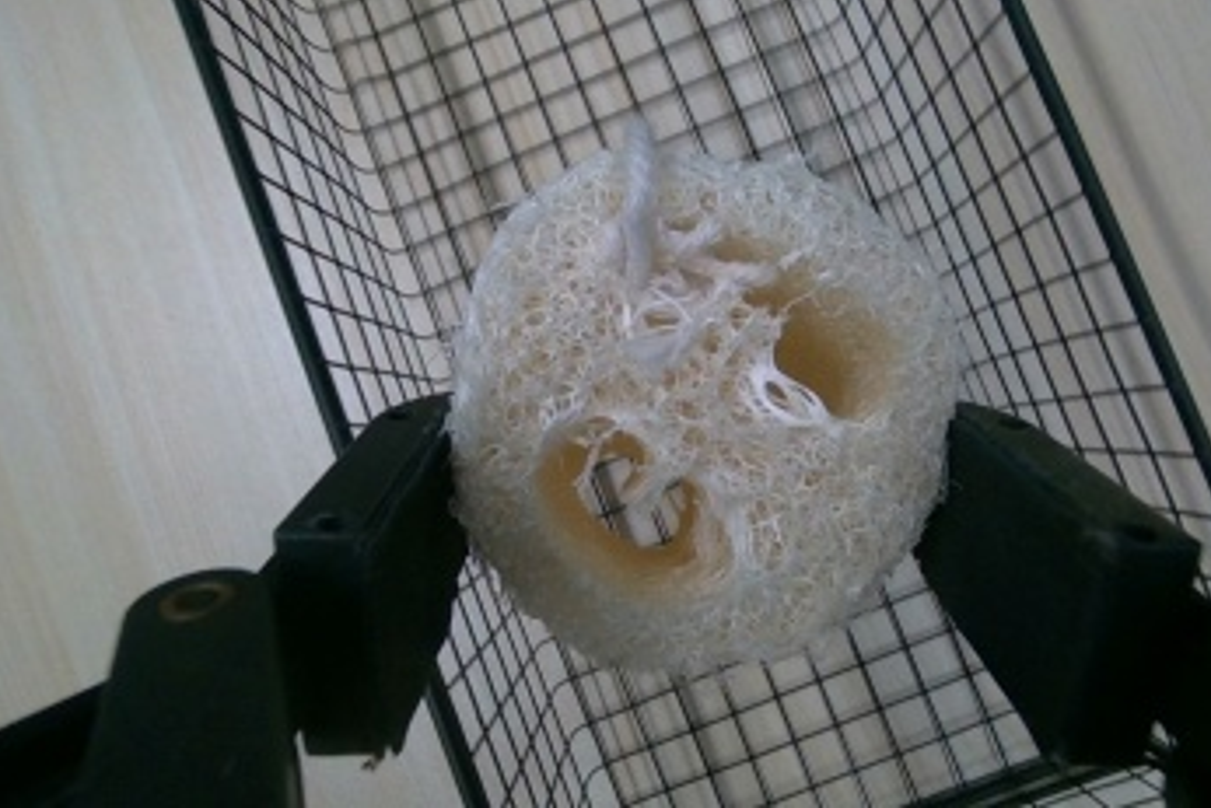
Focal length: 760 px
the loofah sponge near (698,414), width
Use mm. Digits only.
57

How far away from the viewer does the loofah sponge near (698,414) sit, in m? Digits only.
0.082

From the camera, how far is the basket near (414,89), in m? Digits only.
0.226

